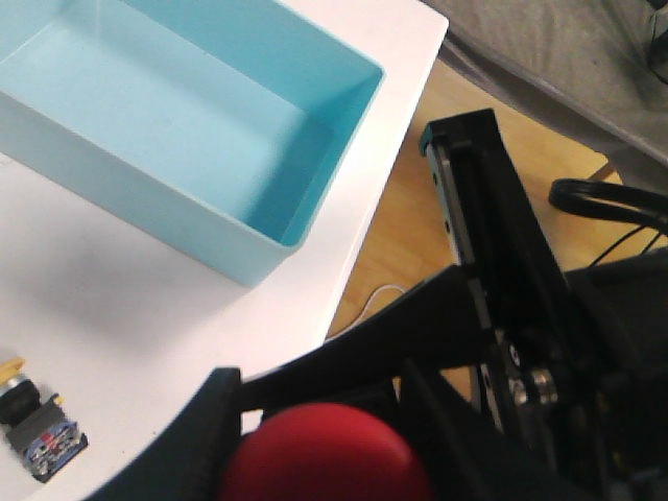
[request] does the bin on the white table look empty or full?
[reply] it looks empty
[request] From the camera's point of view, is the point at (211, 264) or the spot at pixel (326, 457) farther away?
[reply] the point at (211, 264)
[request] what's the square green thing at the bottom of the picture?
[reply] the thing at the bottom is actually red and rounded, not square and green.
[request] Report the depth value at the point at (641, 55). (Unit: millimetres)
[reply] 1047 mm
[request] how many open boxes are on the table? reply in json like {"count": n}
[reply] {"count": 1}
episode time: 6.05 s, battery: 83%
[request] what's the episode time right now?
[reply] the episode time is 6.05 s.
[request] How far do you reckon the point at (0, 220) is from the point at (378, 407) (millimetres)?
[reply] 385 mm
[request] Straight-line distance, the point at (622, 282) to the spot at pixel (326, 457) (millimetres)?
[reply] 94 mm
